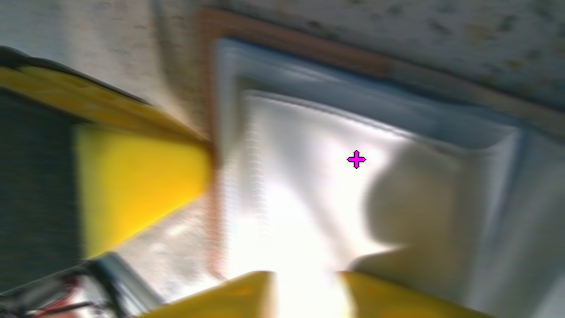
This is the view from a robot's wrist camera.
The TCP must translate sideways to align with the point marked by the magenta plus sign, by 1.0 cm right.
